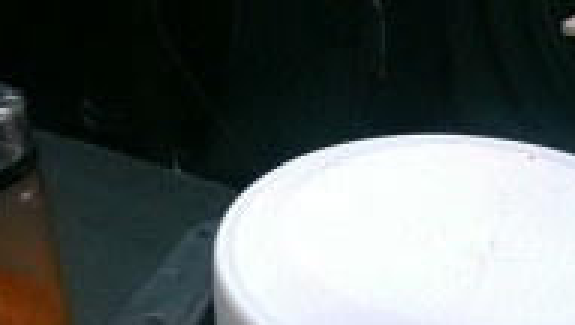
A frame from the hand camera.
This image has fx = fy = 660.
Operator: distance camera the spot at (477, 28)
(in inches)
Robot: Somewhere near 81.8 inches.
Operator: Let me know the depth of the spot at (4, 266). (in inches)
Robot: Depth: 8.3 inches.
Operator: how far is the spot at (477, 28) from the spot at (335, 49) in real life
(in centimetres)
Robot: Roughly 62.9 centimetres in a straight line.
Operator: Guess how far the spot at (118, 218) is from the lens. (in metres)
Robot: Looks like 0.362 metres.
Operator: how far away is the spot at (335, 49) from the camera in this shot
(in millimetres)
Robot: 1701 millimetres from the camera.
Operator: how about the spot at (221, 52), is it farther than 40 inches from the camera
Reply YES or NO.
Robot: YES
